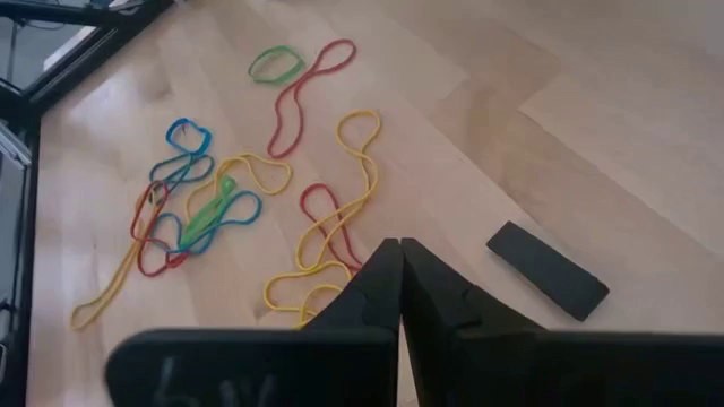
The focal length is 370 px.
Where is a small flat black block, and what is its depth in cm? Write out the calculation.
Location: (548, 269)
Edge pixels: (534, 284), (559, 253)
Size in the image = sqrt((559 - 534)^2 + (284 - 253)^2) = 40 px
Actual size ≈ 2.0 cm
Depth = focal length * actual size / size in the image = 370 * 2.0 / 40 = 18.5 cm
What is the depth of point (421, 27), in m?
0.325
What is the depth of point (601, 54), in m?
0.244
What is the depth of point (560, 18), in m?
0.269
